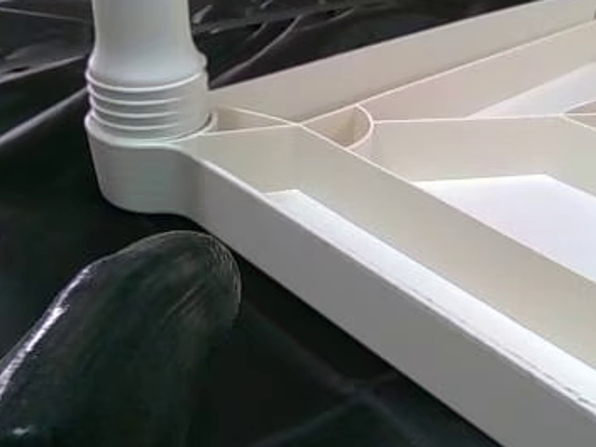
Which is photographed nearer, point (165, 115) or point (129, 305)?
point (129, 305)

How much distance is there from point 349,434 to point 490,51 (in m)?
0.284

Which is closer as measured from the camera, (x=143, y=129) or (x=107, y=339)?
(x=107, y=339)

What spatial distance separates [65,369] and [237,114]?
219 mm

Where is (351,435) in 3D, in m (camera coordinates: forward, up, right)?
(0.184, -0.056, 0.015)

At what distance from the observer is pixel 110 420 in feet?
0.228

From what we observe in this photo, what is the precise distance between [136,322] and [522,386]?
118mm

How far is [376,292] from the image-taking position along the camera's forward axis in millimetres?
195

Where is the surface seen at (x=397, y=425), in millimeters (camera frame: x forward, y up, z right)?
(185, -55, 27)

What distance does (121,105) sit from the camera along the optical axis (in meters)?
0.261

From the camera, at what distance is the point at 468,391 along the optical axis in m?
0.180

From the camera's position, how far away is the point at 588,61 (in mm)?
448

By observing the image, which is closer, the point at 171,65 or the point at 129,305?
the point at 129,305

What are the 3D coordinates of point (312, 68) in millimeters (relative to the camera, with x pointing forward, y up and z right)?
(311, 70, 7)

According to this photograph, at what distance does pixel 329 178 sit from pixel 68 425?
0.632ft

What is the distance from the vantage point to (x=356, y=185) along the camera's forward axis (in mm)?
242

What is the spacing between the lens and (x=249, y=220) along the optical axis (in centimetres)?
23.5

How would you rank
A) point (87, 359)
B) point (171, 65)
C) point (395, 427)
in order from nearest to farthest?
point (87, 359), point (395, 427), point (171, 65)

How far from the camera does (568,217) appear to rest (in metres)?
0.262

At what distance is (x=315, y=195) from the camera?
10.19 inches

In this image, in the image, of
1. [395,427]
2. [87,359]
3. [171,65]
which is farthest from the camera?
[171,65]

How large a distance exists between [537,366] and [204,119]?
16.4 centimetres

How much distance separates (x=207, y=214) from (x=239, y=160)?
0.023 meters
